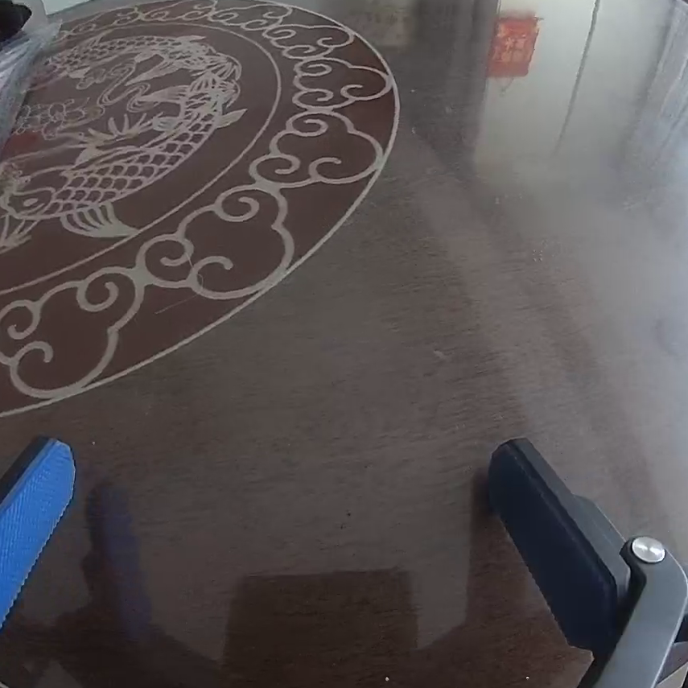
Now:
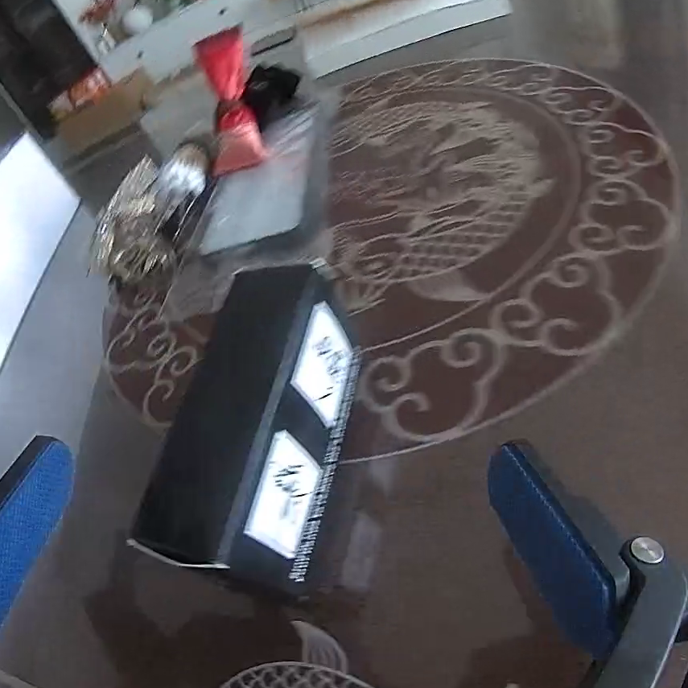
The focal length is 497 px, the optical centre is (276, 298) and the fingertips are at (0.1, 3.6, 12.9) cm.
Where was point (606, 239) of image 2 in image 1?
[292, 171]
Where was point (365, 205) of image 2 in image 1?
[42, 138]
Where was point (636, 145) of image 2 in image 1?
[356, 79]
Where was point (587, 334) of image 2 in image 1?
[246, 275]
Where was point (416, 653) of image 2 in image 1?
[49, 652]
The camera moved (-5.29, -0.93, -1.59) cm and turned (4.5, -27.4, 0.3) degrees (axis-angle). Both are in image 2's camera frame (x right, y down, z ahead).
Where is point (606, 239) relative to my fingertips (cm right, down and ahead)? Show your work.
Same point in image 1: (292, 171)
Lens distortion: too large to triangulate
Depth ≈ 18.2 cm
Right of the camera ≈ 14.5 cm
Down from the camera ≈ -2.6 cm
From the fingertips = (right, down, depth) - fingertips = (14.5, -2.6, 18.2) - (0.1, 3.6, 12.9) = (14.4, -6.2, 5.3) cm
Between the fingers? no
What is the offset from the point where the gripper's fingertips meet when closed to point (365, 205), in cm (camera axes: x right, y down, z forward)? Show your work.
Same point in image 1: (42, 138)
Lens distortion: too large to triangulate
Depth ≈ 27.4 cm
Right of the camera = (x - centre x) × depth / focal length = (365 - 276) × 27.4 / 497 = 4.9 cm
Down from the camera = (y - centre y) × depth / focal length = (205 - 298) × 27.4 / 497 = -5.1 cm
From the fingertips = (right, down, depth) - fingertips = (4.9, -5.1, 27.4) - (0.1, 3.6, 12.9) = (4.8, -8.7, 14.5) cm
Between the fingers? no
